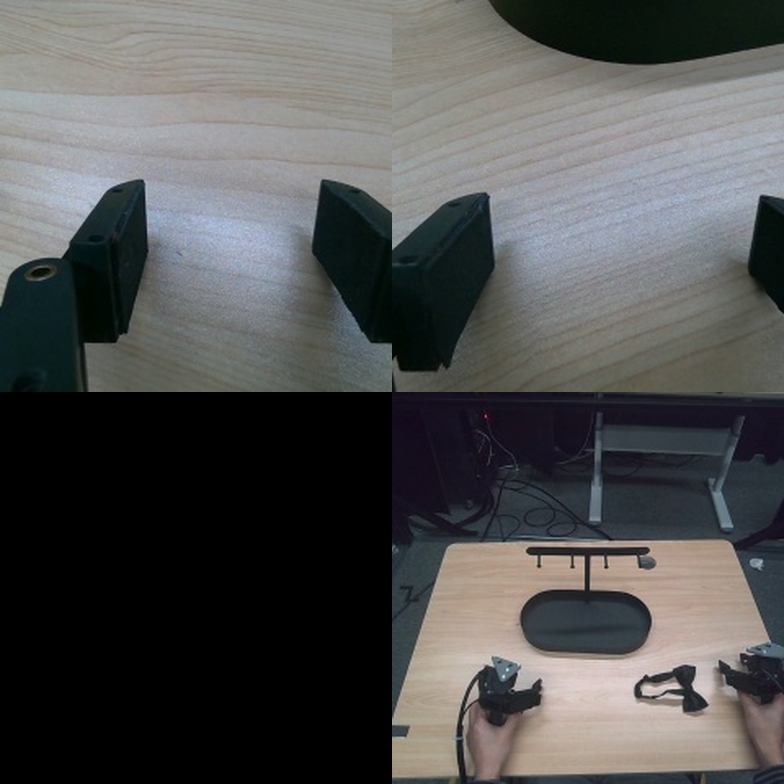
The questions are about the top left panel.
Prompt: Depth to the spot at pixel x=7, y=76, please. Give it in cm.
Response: 14.8 cm

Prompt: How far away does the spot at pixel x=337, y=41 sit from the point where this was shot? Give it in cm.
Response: 15.6 cm

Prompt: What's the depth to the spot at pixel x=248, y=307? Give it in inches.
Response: 4.0 in

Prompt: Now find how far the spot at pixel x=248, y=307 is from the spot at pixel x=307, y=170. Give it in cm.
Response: 5.2 cm

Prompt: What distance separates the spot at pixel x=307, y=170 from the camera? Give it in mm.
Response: 123 mm

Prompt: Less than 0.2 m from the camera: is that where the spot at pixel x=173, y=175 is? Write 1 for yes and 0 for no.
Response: 1

